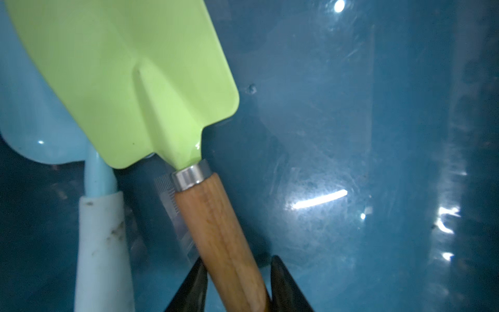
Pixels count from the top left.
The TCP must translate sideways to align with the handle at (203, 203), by 1.6 centimeters to the left.
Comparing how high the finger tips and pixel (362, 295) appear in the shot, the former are higher.
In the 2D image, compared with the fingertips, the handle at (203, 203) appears higher.
